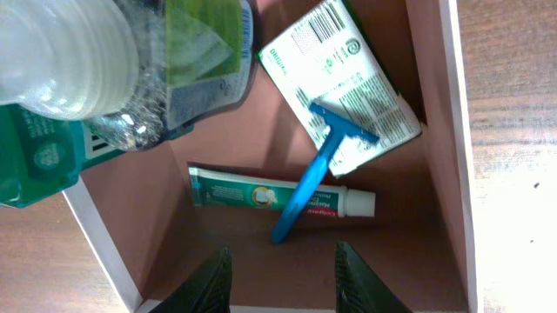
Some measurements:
Question: If the photo were rotated 360 degrees, which side would the box located at (153, 235) end up on, left or right?
A. left
B. right
Answer: A

Question: Suppose a sheet of paper hides the photo's left half. Would most of the box located at (153, 235) be hidden?
A. yes
B. no
Answer: A

